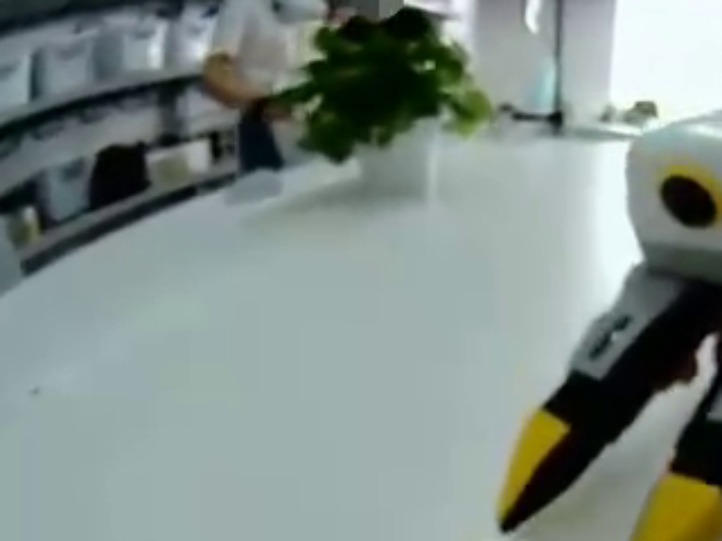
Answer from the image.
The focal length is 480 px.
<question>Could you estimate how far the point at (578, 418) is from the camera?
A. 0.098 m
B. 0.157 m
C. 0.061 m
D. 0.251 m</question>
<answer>B</answer>
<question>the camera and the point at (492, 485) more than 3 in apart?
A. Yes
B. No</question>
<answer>A</answer>
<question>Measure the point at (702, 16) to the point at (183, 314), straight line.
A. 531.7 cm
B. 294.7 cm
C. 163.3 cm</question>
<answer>A</answer>
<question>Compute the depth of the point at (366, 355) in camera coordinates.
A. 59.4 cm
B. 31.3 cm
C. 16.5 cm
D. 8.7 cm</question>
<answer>B</answer>
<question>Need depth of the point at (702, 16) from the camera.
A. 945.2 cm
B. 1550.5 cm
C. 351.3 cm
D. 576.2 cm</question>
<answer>C</answer>
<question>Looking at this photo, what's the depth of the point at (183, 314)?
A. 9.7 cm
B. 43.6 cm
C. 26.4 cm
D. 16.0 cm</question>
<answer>B</answer>
